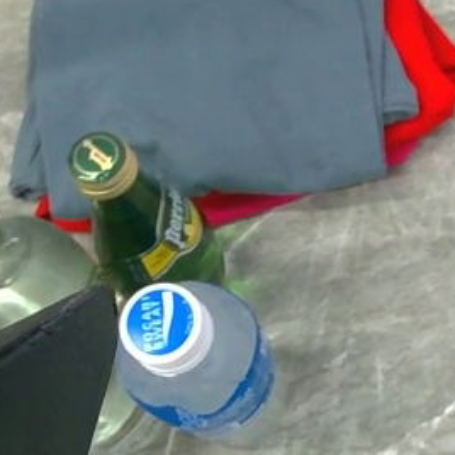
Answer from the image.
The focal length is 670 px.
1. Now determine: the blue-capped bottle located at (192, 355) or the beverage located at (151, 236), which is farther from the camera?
the beverage
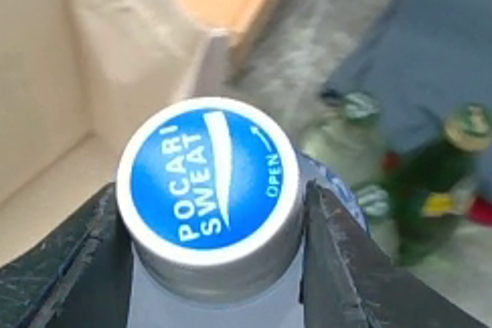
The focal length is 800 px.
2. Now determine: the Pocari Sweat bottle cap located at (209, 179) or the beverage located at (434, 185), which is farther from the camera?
the beverage
